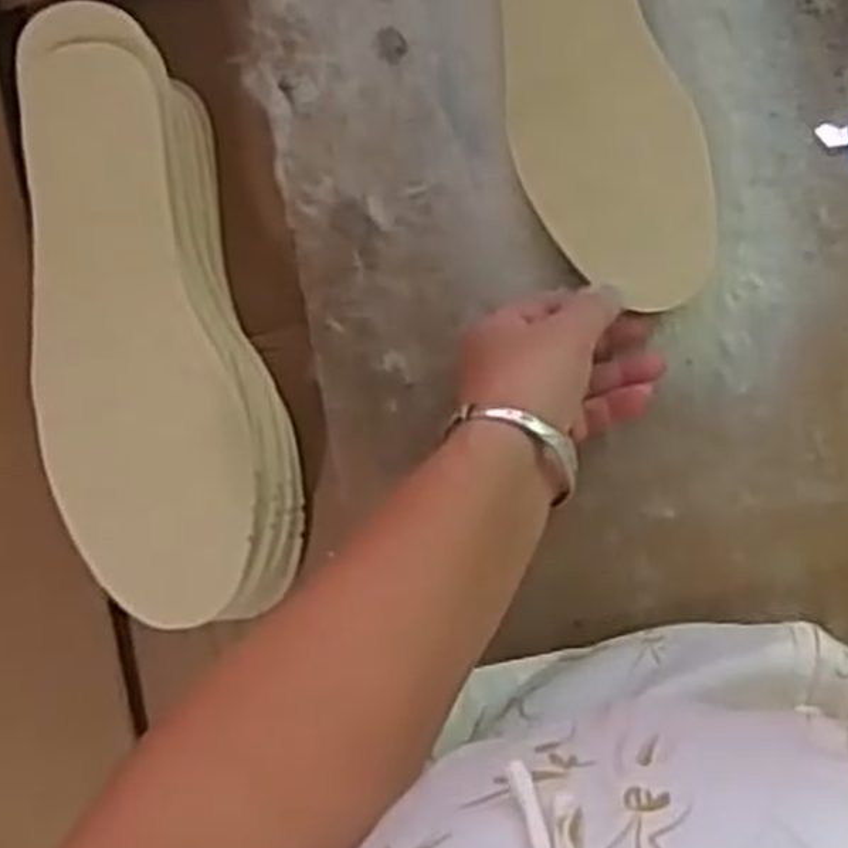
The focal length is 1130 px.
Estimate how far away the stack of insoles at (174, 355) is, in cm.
54.9
